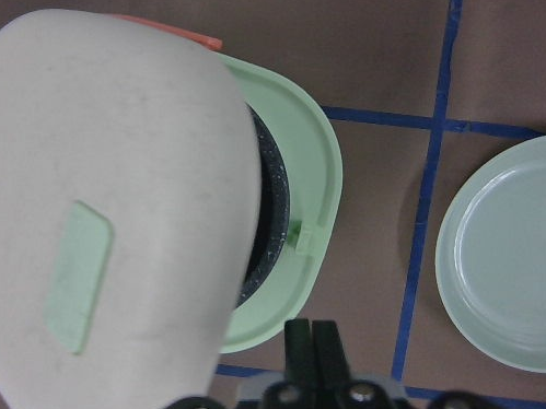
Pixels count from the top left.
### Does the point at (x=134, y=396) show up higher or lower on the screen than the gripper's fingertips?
lower

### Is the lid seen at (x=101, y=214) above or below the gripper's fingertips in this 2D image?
above

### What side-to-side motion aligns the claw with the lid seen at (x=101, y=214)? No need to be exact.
7 cm left

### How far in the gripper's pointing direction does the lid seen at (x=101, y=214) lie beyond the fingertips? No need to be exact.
2 cm

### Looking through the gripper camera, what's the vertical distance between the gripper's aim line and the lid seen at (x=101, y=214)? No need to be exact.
4 cm up

